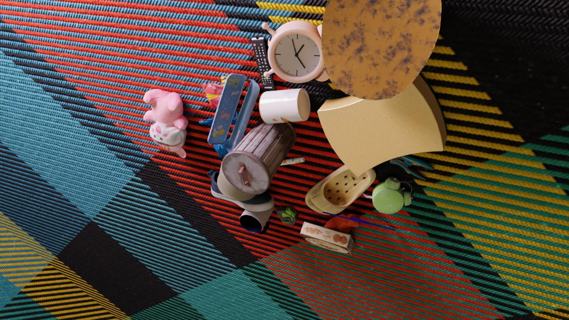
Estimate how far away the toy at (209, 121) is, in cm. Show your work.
Edges: (236, 110), (220, 157)
Physical span parallel to the image plane ~ 14.3 cm
Span in pixels = sqrt((236 - 220)**2 + (157 - 110)**2) = 50 px
Focal length ~ 410 px
Distance = focal length * physical span / span in pixels = 410 * 14.3 / 50 = 117.3 cm
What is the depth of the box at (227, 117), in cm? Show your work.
Edges: (245, 76), (219, 154)
Physical span parallel to the image plane ~ 21.6 cm
Span in pixels = sqrt((245 - 219)**2 + (154 - 76)**2) = 82 px
Distance = focal length * physical span / span in pixels = 410 * 21.6 / 82 = 108.0 cm
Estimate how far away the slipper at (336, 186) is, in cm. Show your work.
Edges: (317, 211), (372, 168)
Physical span parallel to the image plane ~ 19.4 cm
Span in pixels = sqrt((372 - 317)**2 + (211 - 168)**2) = 70 px
Distance = focal length * physical span / span in pixels = 410 * 19.4 / 70 = 113.6 cm
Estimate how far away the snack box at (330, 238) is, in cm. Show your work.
Edges: (300, 231), (353, 246)
Physical span parallel to the image plane ~ 16.8 cm
Span in pixels = sqrt((353 - 300)**2 + (246 - 231)**2) = 55 px
Distance = focal length * physical span / span in pixels = 410 * 16.8 / 55 = 125.2 cm
